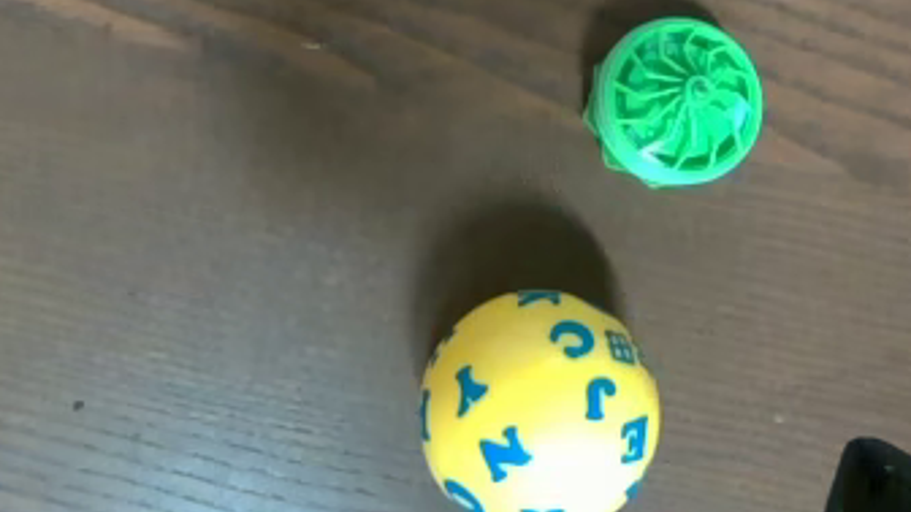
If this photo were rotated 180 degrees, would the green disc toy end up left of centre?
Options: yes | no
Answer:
yes
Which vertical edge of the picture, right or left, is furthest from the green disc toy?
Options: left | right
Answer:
left
